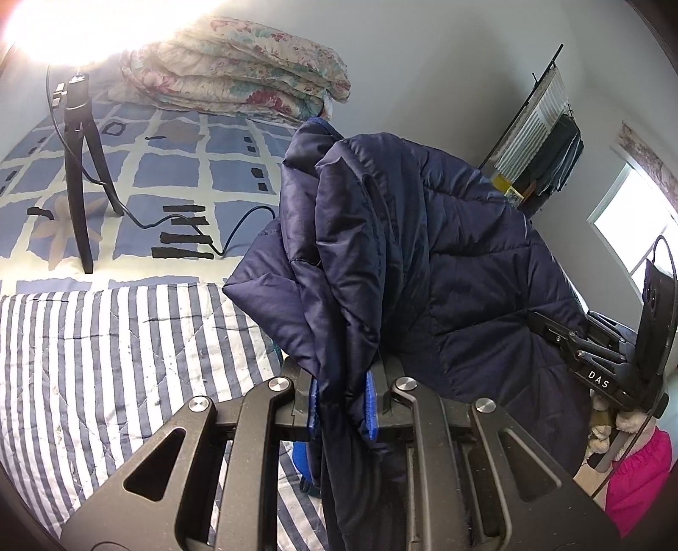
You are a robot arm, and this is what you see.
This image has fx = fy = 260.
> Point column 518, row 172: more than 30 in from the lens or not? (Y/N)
Y
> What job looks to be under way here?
Handling or folding a quilted item
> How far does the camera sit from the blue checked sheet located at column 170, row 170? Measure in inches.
~14.3 in
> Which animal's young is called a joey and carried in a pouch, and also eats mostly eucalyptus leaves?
The koala
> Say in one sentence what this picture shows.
A black gripper holds up a dark navy quilted item over a bed, with another gripper holding it on the right.
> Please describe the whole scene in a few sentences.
Two black grippers hold a puffy navy quilted item in a bedroom with pale walls. Behind it is a bed with a blue patterned sheet, a striped cover, a rolled-up floral quilt and a small black tripod under a bright light. On the right, some things hang from a rail near a window.
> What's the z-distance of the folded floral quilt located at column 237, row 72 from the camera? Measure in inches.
~19.3 in
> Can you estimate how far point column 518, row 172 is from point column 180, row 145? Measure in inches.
~86.8 in
